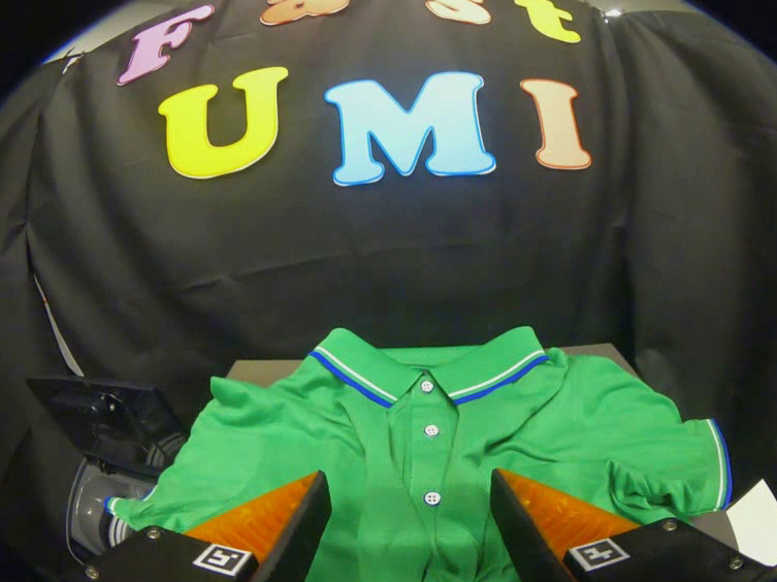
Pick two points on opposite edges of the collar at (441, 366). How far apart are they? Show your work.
Real size ≈ 16.0 cm
Opposite edges: (326, 368), (536, 365)
Apparent size = sqrt((536 - 326)^2 + (368 - 365)^2) = 210 px
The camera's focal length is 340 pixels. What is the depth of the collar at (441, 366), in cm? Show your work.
Depth = focal length * real size / apparent size = 340 * 16.0 / 210 = 25.9 cm
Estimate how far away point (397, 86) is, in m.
0.54
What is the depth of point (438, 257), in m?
0.75
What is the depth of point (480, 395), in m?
0.23
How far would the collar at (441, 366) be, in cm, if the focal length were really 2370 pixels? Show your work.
Depth = focal length * real size / apparent size = 2370 * 16.0 / 210 = 180.6 cm
